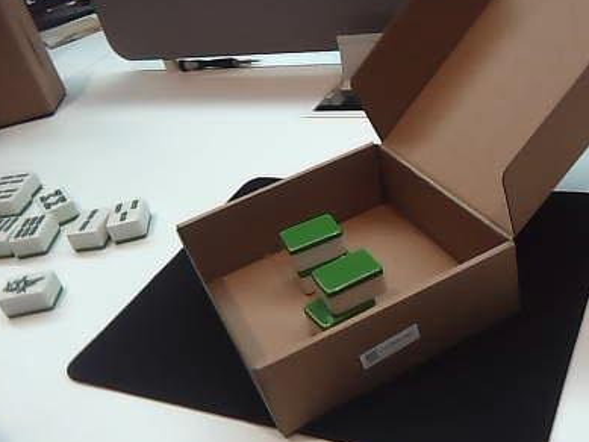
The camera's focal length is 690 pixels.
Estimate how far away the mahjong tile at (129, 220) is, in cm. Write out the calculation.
Real size ~ 4.2 cm
Opposite edges: (106, 226), (150, 215)
Apparent size = sqrt((150 - 106)**2 + (226 - 215)**2) = 45 px
Depth = focal length * real size / apparent size = 690 * 4.2 / 45 = 64.4 cm
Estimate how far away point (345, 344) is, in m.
0.417
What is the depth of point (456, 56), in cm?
57.5
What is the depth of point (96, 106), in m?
1.013
